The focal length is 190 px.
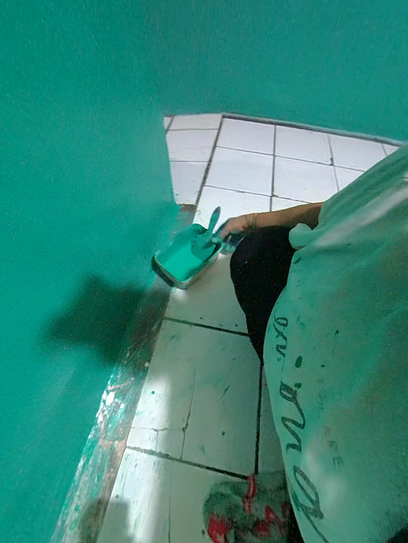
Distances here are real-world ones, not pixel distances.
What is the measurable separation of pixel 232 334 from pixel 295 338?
39.3 cm

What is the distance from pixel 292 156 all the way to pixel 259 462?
4.228 feet

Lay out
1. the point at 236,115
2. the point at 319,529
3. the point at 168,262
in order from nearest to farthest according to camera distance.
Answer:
the point at 319,529 < the point at 168,262 < the point at 236,115

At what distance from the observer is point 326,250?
0.672 feet

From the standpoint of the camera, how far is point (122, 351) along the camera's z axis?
0.54 meters

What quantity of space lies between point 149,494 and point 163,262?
0.57 m

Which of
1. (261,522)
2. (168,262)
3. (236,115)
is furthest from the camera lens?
(236,115)

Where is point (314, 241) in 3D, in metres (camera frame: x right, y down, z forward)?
(0.127, -0.035, 0.223)

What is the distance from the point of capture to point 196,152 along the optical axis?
1082mm

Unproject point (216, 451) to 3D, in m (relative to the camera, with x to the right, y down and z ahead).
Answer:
(0.029, 0.424, 0.456)

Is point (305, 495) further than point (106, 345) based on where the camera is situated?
No

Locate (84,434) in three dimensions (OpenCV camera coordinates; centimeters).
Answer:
(-28.4, 38.8, 45.9)

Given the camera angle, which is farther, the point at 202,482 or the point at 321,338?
the point at 202,482

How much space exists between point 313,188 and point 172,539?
1419mm

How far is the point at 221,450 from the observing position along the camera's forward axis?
0.46 m

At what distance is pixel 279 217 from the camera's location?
0.50 m

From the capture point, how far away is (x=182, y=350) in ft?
1.83

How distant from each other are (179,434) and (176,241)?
54.6cm

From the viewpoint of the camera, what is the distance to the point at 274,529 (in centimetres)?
37.6

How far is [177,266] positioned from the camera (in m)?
0.68

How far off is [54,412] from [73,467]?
0.423 feet

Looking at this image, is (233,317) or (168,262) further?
(168,262)

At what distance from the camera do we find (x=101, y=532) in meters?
0.39
